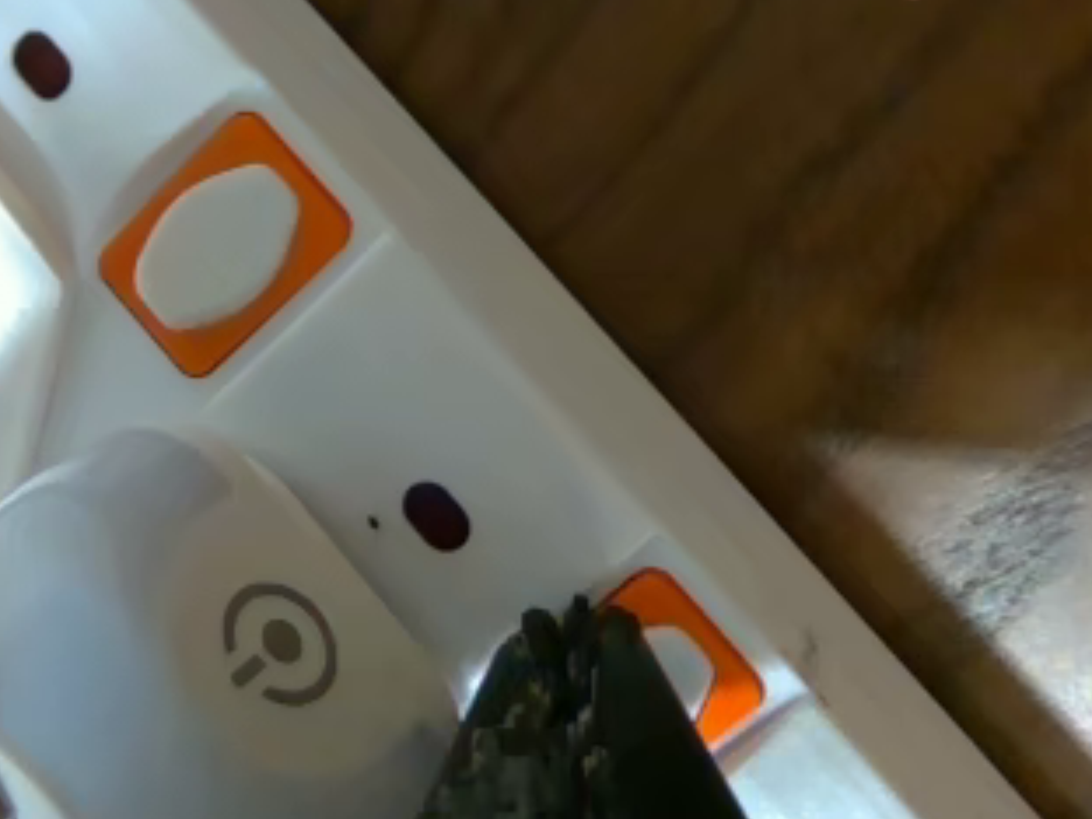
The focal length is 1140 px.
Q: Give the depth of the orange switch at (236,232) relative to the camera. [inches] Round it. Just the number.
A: 4
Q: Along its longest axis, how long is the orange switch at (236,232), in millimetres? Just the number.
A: 22
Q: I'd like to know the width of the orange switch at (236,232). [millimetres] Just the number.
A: 15
